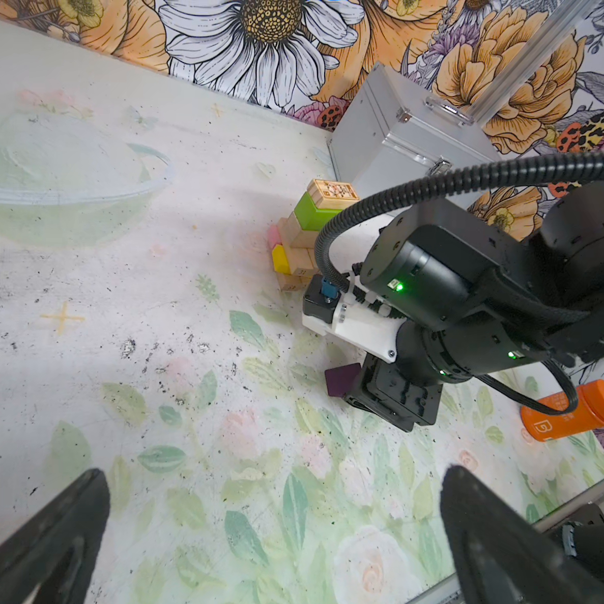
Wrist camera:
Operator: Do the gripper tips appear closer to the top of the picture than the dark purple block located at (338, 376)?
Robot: No.
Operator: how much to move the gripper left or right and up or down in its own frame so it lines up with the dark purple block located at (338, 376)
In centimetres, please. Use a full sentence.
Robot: The sideways and vertical offset from the gripper's axis to the dark purple block located at (338, 376) is 7.2cm to the right and 16.3cm down.
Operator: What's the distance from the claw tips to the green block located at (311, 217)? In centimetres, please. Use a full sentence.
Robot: Distance from the claw tips to the green block located at (311, 217) is estimated at 32.0cm.
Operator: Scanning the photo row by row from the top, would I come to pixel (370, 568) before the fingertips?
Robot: No.
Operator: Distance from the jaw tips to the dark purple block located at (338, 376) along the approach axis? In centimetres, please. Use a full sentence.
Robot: The forward distance from the fingertips along the gripper's axis to the dark purple block located at (338, 376) is 24.5cm.
